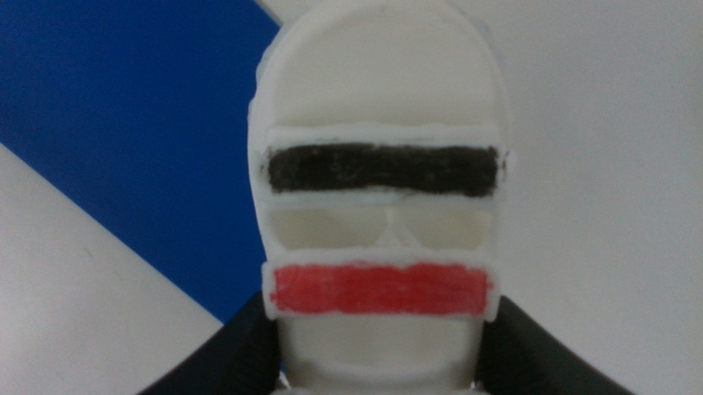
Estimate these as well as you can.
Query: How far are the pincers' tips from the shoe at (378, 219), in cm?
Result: The gap from the gripper tips to the shoe at (378, 219) is around 3.7 cm.
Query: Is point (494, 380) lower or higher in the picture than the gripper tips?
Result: Point (494, 380) is lower in the picture.
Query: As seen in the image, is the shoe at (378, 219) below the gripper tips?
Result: No.
